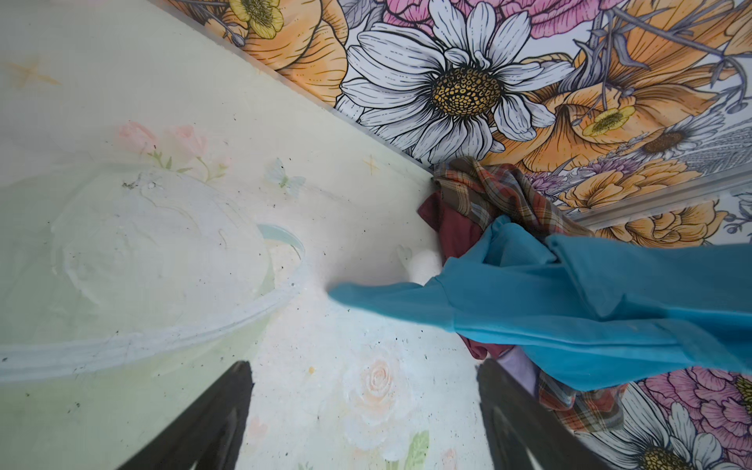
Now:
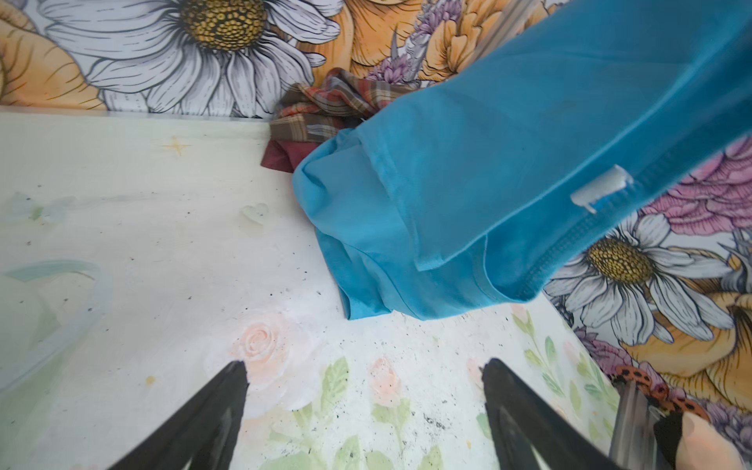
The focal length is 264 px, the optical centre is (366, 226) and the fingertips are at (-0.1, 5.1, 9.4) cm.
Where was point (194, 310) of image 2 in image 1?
[348, 323]
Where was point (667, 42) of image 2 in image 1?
out of view
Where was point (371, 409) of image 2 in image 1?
out of view
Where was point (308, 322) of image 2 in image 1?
[413, 381]
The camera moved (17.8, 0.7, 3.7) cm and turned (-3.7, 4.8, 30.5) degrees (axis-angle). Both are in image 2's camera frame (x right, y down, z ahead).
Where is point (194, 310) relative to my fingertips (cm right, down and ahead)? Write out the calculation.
Match in image 1: (348, 323)
Lens distortion: small
With the camera's turn undone = (348, 323) rotated by (3.7, -4.8, -30.5) degrees = (374, 306)
Parallax in x = 374 - 194 = 180 px
Pixels from centre = 374 - 366 = 8 px
Depth = (focal length * move right - pixels from centre * move ahead) / parallax = (264 * 17.8 - 8 * 3.7) / 180 = (4699.2 - 29.6) / 180 = 4669.6 / 180 = 25.9 cm
Right of the camera ≈ -16.9 cm
Down from the camera ≈ 7.7 cm
From the fingertips = (right, down, depth) - fingertips = (-16.9, 7.7, 25.9) - (-0.1, 5.1, 9.4) = (-16.8, 2.6, 16.5) cm
Between the fingers? no
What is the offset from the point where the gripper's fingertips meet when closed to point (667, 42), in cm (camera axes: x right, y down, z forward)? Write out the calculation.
Match in image 1: out of view, so can't triangulate
Depth by eye ≈ 12.7 cm
Right of the camera ≈ 14.6 cm
Down from the camera ≈ -8.3 cm
From the fingertips = (right, down, depth) - fingertips = (14.6, -8.3, 12.7) - (-0.1, 5.1, 9.4) = (14.7, -13.4, 3.3) cm
Between the fingers? no
